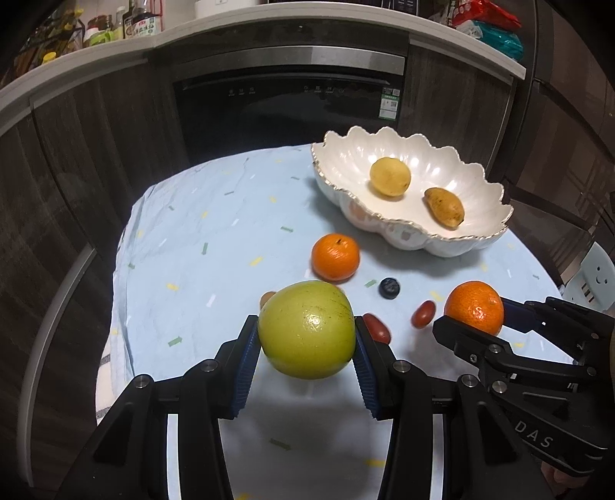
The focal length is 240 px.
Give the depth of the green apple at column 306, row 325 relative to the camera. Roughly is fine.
About 9 centimeters.

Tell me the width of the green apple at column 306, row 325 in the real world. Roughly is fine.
About 4 centimeters.

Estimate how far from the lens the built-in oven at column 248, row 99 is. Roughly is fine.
About 48 centimeters.

